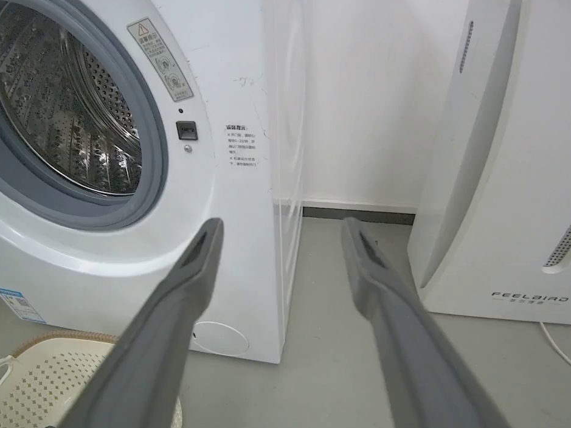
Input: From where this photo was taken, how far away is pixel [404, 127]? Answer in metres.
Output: 0.790
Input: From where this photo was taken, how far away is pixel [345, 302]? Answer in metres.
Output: 0.722
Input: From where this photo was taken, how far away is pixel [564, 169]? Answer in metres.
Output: 0.427
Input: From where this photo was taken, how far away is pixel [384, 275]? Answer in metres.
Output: 0.087
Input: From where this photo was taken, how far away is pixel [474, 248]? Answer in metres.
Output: 0.539
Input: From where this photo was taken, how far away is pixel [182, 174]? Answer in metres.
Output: 0.373
